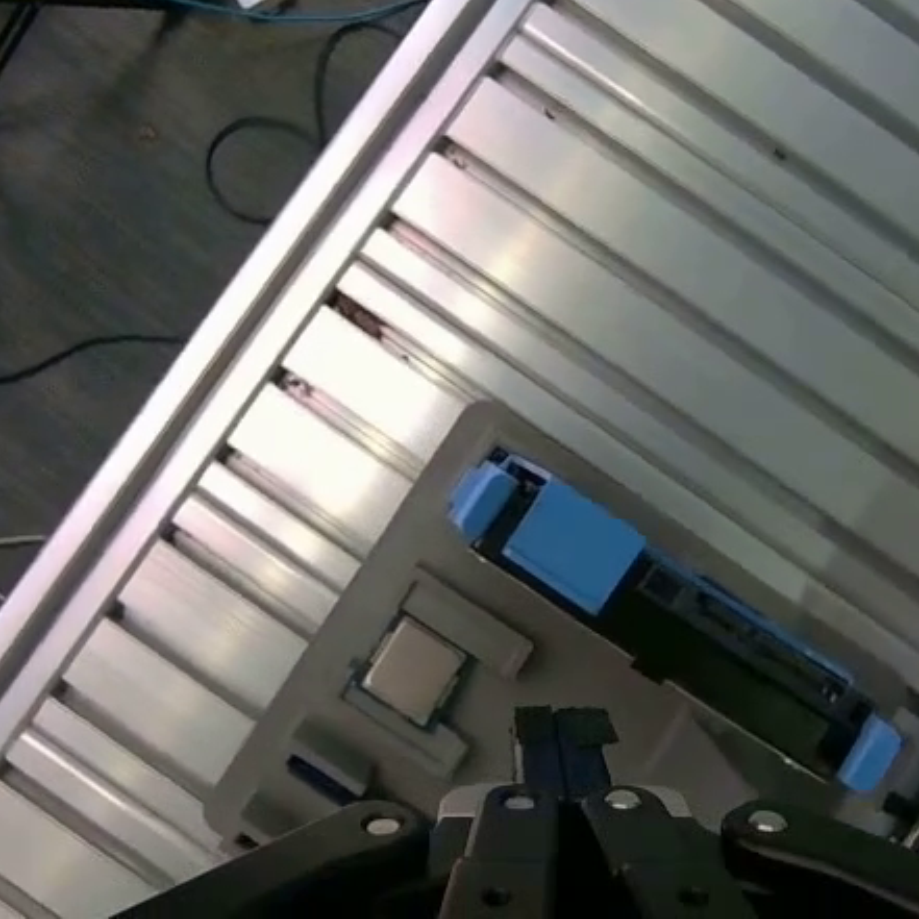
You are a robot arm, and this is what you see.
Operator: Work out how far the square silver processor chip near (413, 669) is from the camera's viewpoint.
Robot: About 12.9 in
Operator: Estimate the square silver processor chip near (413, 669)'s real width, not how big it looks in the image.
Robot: About 1.2 in
